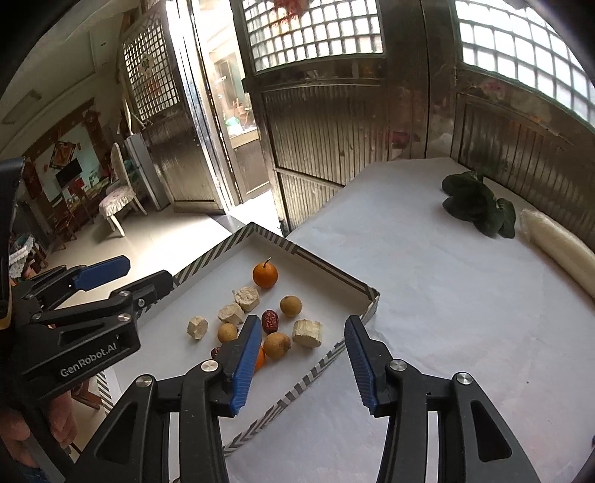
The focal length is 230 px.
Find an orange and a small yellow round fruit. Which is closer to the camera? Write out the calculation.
Orange: pixel (265, 274), depth ≈ 27.7 cm
Small yellow round fruit: pixel (290, 304), depth ≈ 24.9 cm
Compare the depths: 24.9 < 27.7
Answer: small yellow round fruit
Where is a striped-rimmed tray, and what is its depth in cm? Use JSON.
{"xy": [331, 294], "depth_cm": 27.0}
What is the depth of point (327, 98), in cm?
62.9
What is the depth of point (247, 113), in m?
1.644
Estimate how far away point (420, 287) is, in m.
0.260
